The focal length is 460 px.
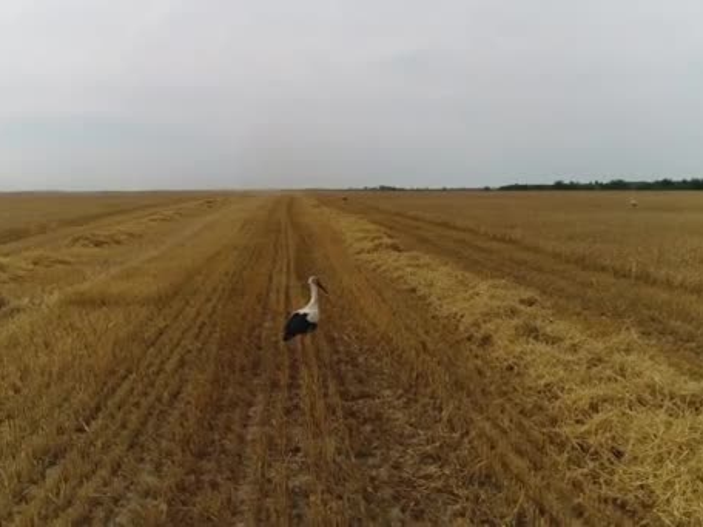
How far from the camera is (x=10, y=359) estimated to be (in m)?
6.37

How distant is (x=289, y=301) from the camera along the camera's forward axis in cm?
1028

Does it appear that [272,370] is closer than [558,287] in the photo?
Yes

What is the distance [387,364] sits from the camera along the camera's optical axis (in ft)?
21.7

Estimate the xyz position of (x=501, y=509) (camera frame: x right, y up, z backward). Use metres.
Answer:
(1.15, -1.89, -3.55)

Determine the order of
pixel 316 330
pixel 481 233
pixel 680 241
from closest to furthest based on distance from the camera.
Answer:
1. pixel 316 330
2. pixel 680 241
3. pixel 481 233

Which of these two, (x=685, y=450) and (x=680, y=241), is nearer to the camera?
(x=685, y=450)

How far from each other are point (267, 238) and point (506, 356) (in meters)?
16.8

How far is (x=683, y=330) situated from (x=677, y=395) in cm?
422

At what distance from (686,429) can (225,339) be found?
20.1 feet

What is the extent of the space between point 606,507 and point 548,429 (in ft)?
3.91

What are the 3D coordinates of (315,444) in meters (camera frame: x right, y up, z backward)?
(-0.36, -1.76, -4.47)

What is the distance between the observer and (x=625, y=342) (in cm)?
675

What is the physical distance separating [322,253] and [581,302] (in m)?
9.42

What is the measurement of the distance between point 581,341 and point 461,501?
164 inches

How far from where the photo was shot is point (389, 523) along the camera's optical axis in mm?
3462

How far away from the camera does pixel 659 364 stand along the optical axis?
5.90 meters

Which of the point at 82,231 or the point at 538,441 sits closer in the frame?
the point at 538,441

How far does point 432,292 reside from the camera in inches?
423

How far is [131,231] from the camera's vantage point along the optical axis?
2598 cm

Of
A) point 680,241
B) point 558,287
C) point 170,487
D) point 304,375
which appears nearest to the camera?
point 170,487

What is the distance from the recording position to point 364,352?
281 inches

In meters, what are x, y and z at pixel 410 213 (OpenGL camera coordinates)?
(5.50, 4.67, -42.97)
